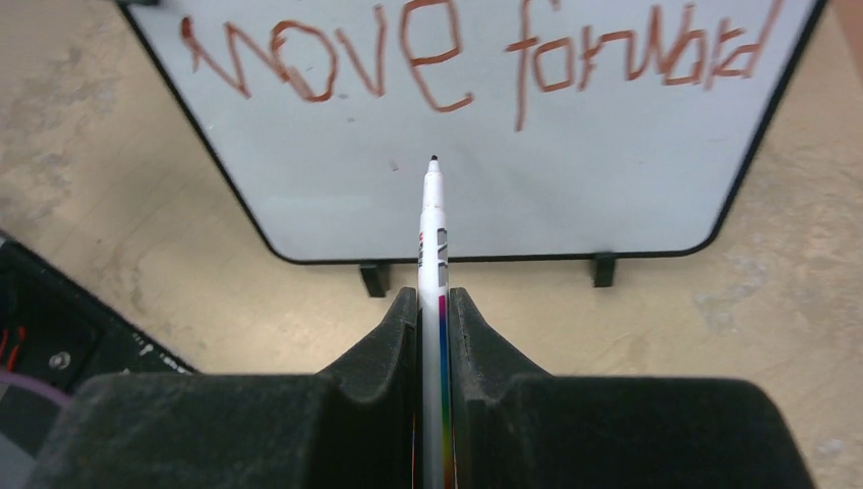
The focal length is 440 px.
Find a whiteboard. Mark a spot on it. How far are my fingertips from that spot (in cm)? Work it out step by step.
Where the fingertips would meet: pixel (435, 297), depth: about 15.0 cm
Whiteboard: pixel (588, 106), depth: about 21.4 cm
Ahead = object depth - fingertip depth = 21.4 - 15.0 = 6.4 cm
Right of the fingertips: about 7.4 cm
Down from the fingertips: about -8.6 cm
Straight-line distance = sqrt(ahead^2 + right^2 + down^2) = sqrt(6.4^2 + 7.4^2 + (-8.6)^2) = 13.0 cm
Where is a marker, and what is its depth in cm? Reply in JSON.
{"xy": [433, 290], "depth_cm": 13.5}
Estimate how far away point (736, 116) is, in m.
0.210
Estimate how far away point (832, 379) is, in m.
0.294
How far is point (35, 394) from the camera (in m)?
0.362
